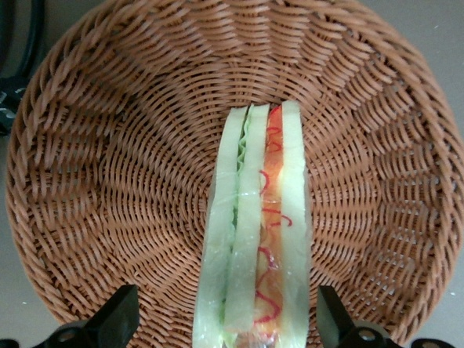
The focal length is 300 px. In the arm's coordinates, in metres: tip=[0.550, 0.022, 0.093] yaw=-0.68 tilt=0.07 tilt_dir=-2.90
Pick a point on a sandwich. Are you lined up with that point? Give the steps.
Sandwich: at (254, 251)
Where the gripper would land: (230, 289)
Error right in the picture ≈ 0.013 m
Error up in the picture ≈ 0.027 m
Picture right, in the arm's axes = (cos(yaw), sin(yaw)) = (cos(-0.68), sin(-0.68)) = (0.778, -0.629)
Picture up, in the arm's axes = (-sin(yaw), cos(yaw)) = (0.629, 0.778)
Move = error right × picture right + error up × picture up = 0.013 × (0.778, -0.629) + 0.027 × (0.629, 0.778) = (0.027, 0.013) m
Target = tip + move = (0.550, 0.022) + (0.027, 0.013) = (0.577, 0.035) m
Length of the move = √(0.027² + 0.013²) = 0.030 m
Lined up (within 0.02 m)? 0.030 ≥ 0.02, so no
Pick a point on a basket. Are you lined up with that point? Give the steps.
Basket: at (94, 181)
Where the gripper would land: (230, 289)
Error right in the picture ≈ -0.113 m
Error up in the picture ≈ 0.045 m
Picture right, in the arm's axes = (cos(yaw), sin(yaw)) = (cos(-0.68), sin(-0.68)) = (0.778, -0.629)
Picture up, in the arm's axes = (-sin(yaw), cos(yaw)) = (0.629, 0.778)
Move = error right × picture right + error up × picture up = -0.113 × (0.778, -0.629) + 0.045 × (0.629, 0.778) = (-0.060, 0.106) m
Target = tip + move = (0.550, 0.022) + (-0.060, 0.106) = (0.490, 0.128) m
Length of the move = √((-0.060)² + 0.106²) = 0.122 m
Lined up (within 0.02 m)? 0.122 ≥ 0.02, so no
